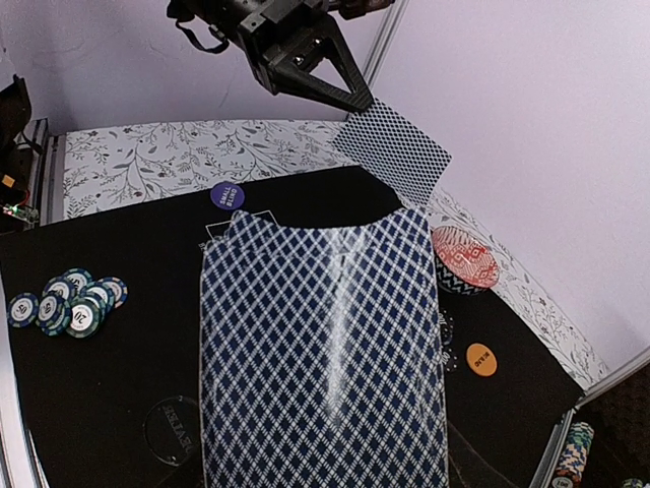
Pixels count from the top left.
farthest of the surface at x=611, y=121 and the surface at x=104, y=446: The surface at x=611, y=121
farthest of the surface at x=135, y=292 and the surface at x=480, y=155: The surface at x=480, y=155
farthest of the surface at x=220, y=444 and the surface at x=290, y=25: The surface at x=290, y=25
